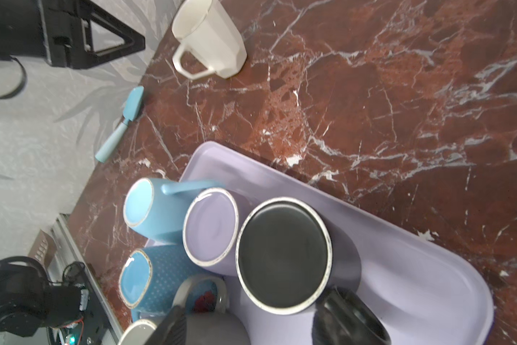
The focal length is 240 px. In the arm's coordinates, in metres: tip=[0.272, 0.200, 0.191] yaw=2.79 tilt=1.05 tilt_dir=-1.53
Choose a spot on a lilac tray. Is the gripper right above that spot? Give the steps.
Lilac tray: pixel (424, 290)
Where the gripper would land: (350, 309)
Gap right in the image ≈ 0.062 m
Gap up in the image ≈ 0.013 m
Image right, in the arm's axes = (cos(yaw), sin(yaw)) = (cos(2.79), sin(2.79)) = (-0.939, 0.344)
Image up, in the arm's axes = (-sin(yaw), cos(yaw)) = (-0.344, -0.939)
Move = gap right × image right + gap up × image up = 0.062 × (-0.939, 0.344) + 0.013 × (-0.344, -0.939) = (-0.063, 0.009) m
Goal = tip + move = (0.272, 0.200) + (-0.063, 0.009) = (0.209, 0.209) m
Distance to move = √((-0.063)² + 0.009²) = 0.064 m
Lined up (within 0.02 m)? 0.064 ≥ 0.02, so no
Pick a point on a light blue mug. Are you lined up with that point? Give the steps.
Light blue mug: pixel (159, 200)
Where the gripper would land: (350, 309)
Gap right in the image ≈ -0.171 m
Gap up in the image ≈ 0.109 m
Image right, in the arm's axes = (cos(yaw), sin(yaw)) = (cos(2.79), sin(2.79)) = (-0.939, 0.344)
Image up, in the arm's axes = (-sin(yaw), cos(yaw)) = (-0.344, -0.939)
Move = gap right × image right + gap up × image up = -0.171 × (-0.939, 0.344) + 0.109 × (-0.344, -0.939) = (0.123, -0.161) m
Goal = tip + move = (0.272, 0.200) + (0.123, -0.161) = (0.395, 0.039) m
Distance to move = √(0.123² + (-0.161)²) = 0.203 m
Lined up (within 0.02 m)? 0.203 ≥ 0.02, so no
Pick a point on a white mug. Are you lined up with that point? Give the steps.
White mug: pixel (205, 31)
Where the gripper would land: (350, 309)
Gap right in the image ≈ -0.115 m
Gap up in the image ≈ 0.343 m
Image right, in the arm's axes = (cos(yaw), sin(yaw)) = (cos(2.79), sin(2.79)) = (-0.939, 0.344)
Image up, in the arm's axes = (-sin(yaw), cos(yaw)) = (-0.344, -0.939)
Move = gap right × image right + gap up × image up = -0.115 × (-0.939, 0.344) + 0.343 × (-0.344, -0.939) = (-0.010, -0.362) m
Goal = tip + move = (0.272, 0.200) + (-0.010, -0.362) = (0.262, -0.162) m
Distance to move = √((-0.010)² + (-0.362)²) = 0.362 m
Lined up (within 0.02 m)? 0.362 ≥ 0.02, so no
